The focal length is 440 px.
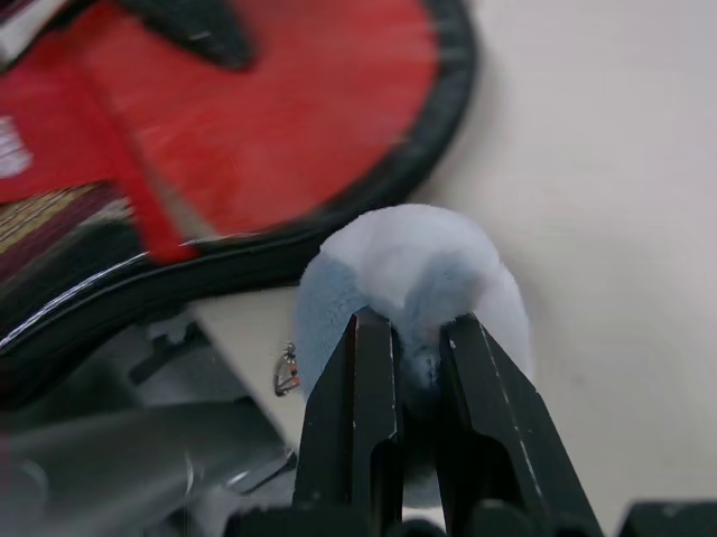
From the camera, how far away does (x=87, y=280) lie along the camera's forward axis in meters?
0.154

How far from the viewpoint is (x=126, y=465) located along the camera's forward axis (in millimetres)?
338

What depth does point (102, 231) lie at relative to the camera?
0.159 meters

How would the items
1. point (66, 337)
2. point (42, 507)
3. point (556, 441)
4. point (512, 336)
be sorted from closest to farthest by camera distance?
point (556, 441), point (512, 336), point (66, 337), point (42, 507)

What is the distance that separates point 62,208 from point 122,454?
0.254 m

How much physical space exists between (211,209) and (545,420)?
13.2 centimetres

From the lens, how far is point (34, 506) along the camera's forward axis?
0.279 metres

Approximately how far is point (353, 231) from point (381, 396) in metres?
0.049

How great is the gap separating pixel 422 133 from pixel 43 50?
0.167 metres

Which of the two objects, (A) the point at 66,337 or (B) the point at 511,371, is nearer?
(B) the point at 511,371

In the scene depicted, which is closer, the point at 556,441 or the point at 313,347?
the point at 556,441

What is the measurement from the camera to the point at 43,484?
0.943ft

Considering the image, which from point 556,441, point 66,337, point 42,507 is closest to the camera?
point 556,441

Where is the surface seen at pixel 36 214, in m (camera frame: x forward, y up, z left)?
(0.162, 0.020, 0.117)

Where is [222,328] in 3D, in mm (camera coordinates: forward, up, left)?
(158, -21, 46)

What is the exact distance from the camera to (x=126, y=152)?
170 mm

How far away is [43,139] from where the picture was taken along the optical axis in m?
0.173

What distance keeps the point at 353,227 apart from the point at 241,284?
0.225 ft

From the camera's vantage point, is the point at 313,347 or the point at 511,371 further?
the point at 313,347

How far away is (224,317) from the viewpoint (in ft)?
0.520

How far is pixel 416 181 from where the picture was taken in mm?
163

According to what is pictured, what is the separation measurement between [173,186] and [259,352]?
7.0 centimetres

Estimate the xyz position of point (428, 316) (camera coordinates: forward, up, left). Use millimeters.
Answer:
(79, -9, -14)
